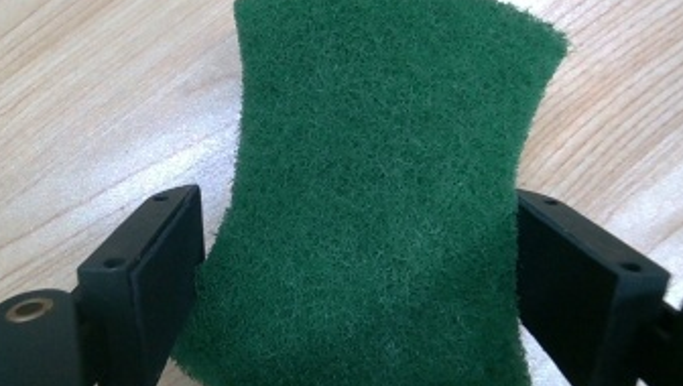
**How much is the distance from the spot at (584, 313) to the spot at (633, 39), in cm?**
Roughly 9.1cm in a straight line.

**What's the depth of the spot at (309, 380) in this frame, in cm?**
8.0cm.

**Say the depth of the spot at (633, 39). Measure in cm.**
That's 12.7cm.

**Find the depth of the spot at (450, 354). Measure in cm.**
Close to 8.0cm.

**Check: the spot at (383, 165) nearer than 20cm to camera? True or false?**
True

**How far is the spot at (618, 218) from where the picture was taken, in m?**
Roughly 0.120m.

